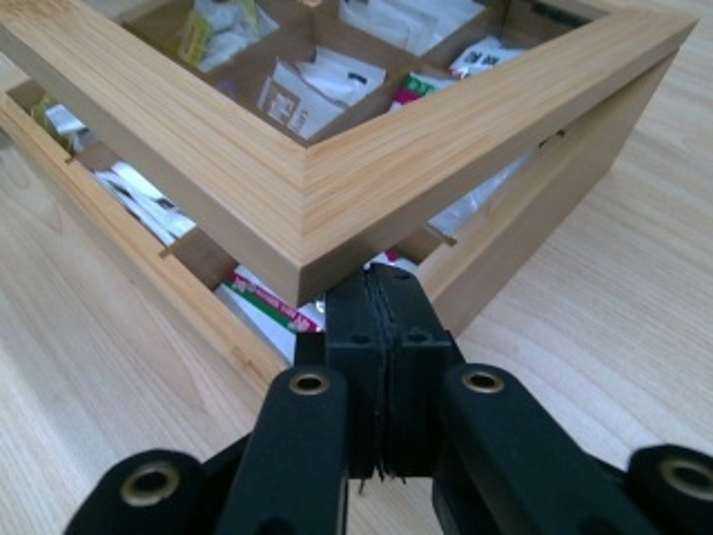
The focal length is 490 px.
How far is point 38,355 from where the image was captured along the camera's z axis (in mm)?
224

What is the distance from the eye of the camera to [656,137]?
11.53 inches

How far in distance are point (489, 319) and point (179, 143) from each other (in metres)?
0.169

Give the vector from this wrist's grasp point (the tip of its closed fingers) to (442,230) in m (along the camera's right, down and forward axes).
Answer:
(0.028, -0.020, 0.062)

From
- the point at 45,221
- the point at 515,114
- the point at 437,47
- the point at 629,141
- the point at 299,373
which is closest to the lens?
the point at 299,373

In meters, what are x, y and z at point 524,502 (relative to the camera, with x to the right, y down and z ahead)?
(0.017, 0.023, 0.049)

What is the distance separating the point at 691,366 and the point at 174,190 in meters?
0.224

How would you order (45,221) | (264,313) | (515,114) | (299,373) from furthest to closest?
(45,221), (264,313), (515,114), (299,373)

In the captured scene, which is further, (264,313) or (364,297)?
(264,313)

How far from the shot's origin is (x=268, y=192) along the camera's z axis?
9.4 centimetres

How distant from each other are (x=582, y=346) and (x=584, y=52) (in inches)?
4.84

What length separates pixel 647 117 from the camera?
30.2 cm

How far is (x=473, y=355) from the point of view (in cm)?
22.1

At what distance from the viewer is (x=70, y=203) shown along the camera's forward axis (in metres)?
0.267

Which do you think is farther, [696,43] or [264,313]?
[696,43]

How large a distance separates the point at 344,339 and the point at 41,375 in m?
0.207

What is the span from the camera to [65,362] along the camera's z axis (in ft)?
0.728

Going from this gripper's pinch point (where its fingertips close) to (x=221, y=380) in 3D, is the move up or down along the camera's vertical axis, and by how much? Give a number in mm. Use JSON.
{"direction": "down", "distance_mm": 45}

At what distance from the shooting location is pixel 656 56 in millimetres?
194

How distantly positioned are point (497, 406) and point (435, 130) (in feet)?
0.260

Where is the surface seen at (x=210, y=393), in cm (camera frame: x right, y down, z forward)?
(-6.5, 5.6, 21.3)

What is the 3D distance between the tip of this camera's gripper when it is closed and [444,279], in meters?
0.051

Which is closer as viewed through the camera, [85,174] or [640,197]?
[85,174]

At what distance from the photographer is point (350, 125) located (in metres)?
0.208

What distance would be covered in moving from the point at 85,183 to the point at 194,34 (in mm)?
117

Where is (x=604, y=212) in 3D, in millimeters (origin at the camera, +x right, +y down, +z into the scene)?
(131, -29, 264)

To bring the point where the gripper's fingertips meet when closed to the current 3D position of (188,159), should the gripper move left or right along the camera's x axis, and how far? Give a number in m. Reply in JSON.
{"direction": "left", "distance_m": 0.038}
